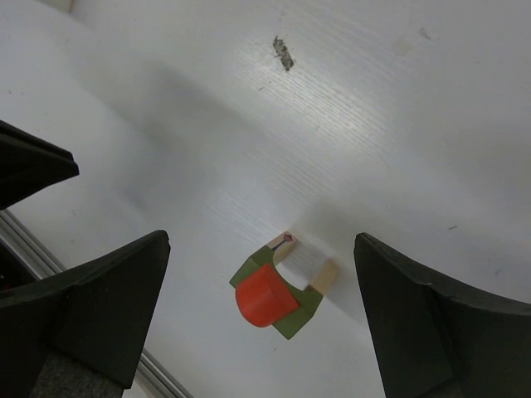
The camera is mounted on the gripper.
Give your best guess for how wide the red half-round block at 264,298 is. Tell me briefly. Maybe 0.035 meters.
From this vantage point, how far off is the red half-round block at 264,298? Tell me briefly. Estimated at 0.212 meters.
